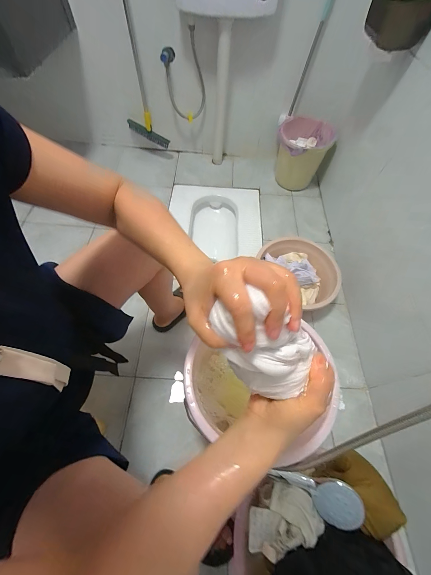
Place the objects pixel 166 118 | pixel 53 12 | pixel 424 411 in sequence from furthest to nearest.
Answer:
pixel 166 118 → pixel 53 12 → pixel 424 411

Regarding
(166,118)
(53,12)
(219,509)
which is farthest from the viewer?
(166,118)

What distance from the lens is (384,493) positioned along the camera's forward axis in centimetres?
52.0

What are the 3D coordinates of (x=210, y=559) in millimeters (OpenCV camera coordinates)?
(-11, 619, 556)

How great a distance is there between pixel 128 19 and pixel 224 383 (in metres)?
1.344

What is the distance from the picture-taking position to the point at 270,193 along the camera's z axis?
1.284 m

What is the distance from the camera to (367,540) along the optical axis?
507 mm

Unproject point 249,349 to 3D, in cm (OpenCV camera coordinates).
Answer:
(2.9, 5.3, 20.9)

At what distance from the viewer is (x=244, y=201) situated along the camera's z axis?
1.238 m

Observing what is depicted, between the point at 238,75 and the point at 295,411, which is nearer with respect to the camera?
the point at 295,411

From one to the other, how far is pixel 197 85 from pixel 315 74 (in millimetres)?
511

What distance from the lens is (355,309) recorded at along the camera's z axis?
1.070 meters

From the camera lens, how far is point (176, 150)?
1376mm

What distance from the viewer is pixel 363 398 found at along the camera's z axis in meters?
0.774

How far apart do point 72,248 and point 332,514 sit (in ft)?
2.487

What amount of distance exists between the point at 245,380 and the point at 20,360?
22.8 centimetres

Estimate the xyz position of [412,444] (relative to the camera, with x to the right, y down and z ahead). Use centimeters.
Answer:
(48.7, 39.0, 60.5)

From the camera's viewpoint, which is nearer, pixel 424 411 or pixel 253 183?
pixel 424 411

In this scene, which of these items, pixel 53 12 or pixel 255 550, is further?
pixel 53 12

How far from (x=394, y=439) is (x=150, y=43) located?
5.337 ft

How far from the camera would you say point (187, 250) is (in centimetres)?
28.5

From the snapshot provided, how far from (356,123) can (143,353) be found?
50.93 inches

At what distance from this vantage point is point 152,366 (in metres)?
0.799
